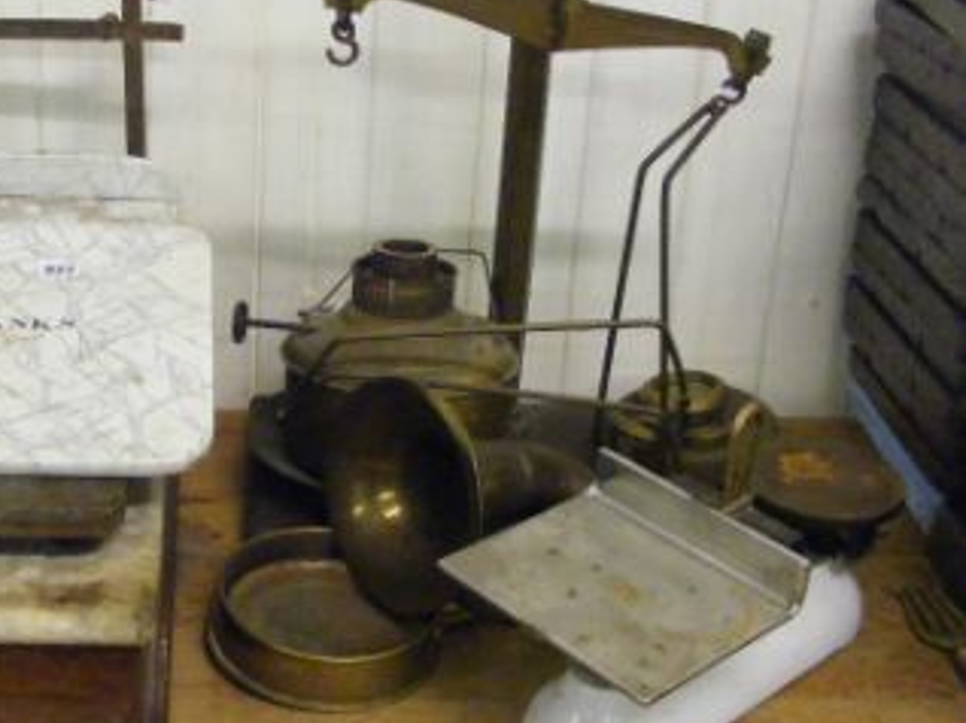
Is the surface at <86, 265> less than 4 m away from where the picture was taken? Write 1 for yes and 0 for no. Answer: 1
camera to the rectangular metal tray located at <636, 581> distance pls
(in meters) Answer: 1.52 m.
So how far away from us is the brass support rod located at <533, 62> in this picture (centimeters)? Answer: 167 cm.
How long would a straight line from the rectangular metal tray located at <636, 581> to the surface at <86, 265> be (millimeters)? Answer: 411 mm.
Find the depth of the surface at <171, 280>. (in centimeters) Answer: 154 cm.
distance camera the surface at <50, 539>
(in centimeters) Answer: 146 cm.
